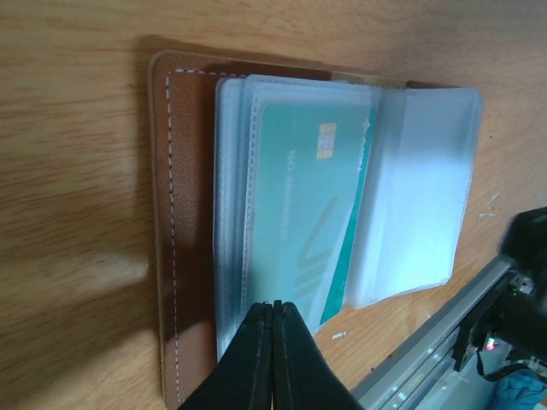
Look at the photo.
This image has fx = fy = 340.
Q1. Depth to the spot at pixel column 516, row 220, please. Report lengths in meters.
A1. The spot at pixel column 516, row 220 sits about 0.093 meters away.

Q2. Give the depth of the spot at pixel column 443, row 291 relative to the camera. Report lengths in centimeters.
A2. I'd say 26.8 centimeters.

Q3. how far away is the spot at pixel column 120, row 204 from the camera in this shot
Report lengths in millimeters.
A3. Roughly 78 millimeters from the viewpoint.

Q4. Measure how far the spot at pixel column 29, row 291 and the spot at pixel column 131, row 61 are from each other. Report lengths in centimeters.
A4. My estimate is 5.4 centimeters.

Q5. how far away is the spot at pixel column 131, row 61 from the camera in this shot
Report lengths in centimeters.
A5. It's about 7.0 centimeters away.

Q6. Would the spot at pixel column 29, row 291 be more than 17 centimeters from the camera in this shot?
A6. nope

